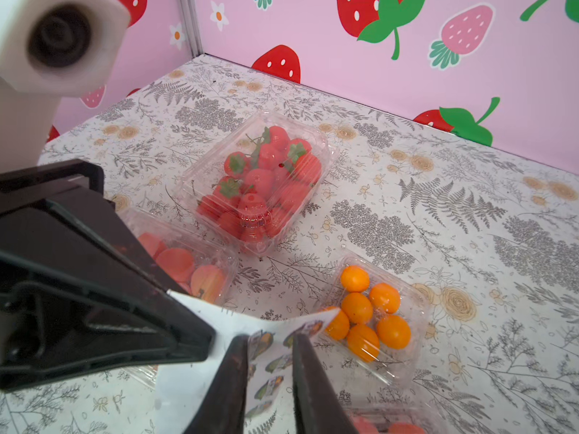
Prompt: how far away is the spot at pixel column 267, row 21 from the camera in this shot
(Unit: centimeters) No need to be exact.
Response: 59 cm

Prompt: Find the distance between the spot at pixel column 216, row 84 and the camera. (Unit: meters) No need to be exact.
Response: 0.60 m

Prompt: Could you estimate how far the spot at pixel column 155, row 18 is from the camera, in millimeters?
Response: 595 mm

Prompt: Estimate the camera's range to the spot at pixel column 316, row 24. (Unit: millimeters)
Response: 542 mm

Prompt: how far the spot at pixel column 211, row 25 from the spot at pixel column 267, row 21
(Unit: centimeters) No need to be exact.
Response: 19 cm

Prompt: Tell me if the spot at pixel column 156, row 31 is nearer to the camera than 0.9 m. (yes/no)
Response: Yes

